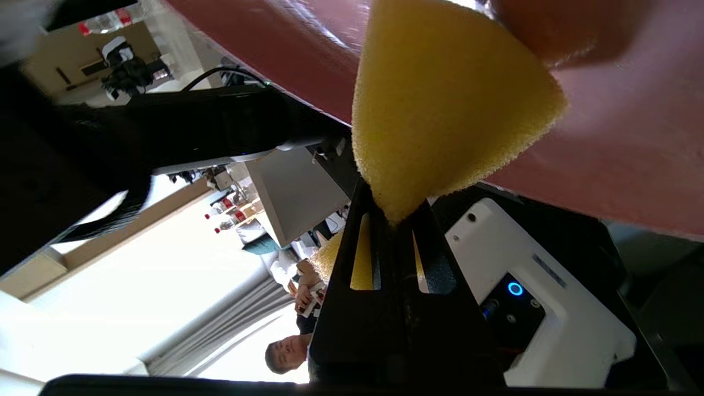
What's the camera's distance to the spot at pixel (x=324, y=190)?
5.8 ft
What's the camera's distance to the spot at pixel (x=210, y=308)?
13.8 ft
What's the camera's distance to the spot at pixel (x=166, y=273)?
11.9 ft
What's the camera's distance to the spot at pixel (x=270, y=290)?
15.0 ft
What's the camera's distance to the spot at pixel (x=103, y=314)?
11.3 ft
